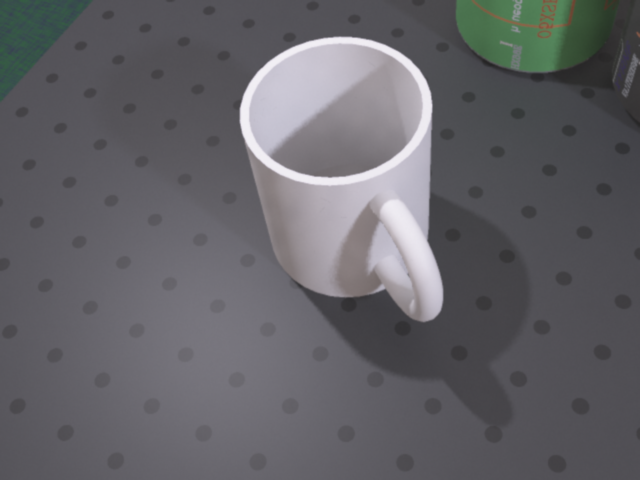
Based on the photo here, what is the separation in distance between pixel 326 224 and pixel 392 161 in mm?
35

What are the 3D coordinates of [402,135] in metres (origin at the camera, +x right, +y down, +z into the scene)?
(0.033, -0.042, 0.342)

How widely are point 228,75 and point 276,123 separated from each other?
0.311 ft

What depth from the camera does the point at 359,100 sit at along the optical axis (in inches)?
13.42

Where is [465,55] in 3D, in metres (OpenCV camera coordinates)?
(0.069, -0.088, 0.411)

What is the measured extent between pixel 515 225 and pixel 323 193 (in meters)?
0.11

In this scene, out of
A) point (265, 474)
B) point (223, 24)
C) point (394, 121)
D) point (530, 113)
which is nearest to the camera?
point (265, 474)

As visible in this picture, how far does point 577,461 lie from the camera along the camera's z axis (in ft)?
1.00

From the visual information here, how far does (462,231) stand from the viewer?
359 millimetres

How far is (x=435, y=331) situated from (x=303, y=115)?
0.329 feet

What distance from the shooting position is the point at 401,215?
283 mm

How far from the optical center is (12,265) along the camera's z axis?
1.216ft

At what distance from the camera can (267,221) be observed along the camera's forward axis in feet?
1.10

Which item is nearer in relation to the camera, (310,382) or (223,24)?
(310,382)

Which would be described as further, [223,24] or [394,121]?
[223,24]

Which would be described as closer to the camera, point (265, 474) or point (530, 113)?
point (265, 474)

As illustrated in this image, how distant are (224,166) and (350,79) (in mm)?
84

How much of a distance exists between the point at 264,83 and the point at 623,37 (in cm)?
16.2

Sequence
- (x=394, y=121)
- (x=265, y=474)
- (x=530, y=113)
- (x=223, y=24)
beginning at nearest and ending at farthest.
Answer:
(x=265, y=474) → (x=394, y=121) → (x=530, y=113) → (x=223, y=24)

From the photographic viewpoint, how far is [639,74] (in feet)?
1.17

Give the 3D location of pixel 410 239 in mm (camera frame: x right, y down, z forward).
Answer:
(30, 0, 281)

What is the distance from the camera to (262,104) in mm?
318

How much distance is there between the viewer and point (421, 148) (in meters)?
0.29
